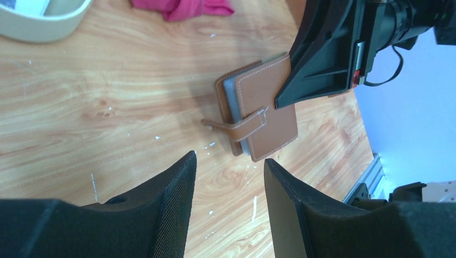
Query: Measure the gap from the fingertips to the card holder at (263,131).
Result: 0.104 m
